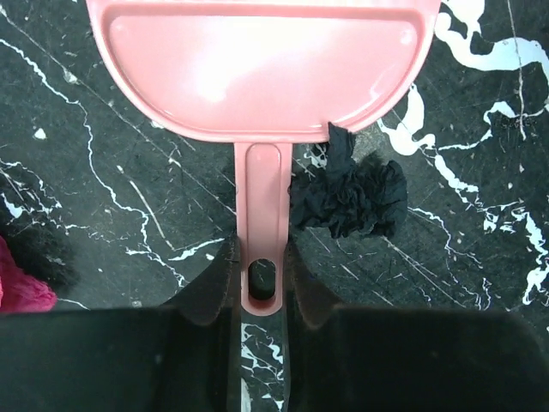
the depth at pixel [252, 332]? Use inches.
6.6 inches.
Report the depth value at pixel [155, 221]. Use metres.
0.148 metres.
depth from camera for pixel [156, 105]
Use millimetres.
126 millimetres.
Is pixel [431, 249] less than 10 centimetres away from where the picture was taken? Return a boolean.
False
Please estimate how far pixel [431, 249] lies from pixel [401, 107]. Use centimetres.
6.7 centimetres.
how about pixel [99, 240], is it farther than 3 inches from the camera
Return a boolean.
True
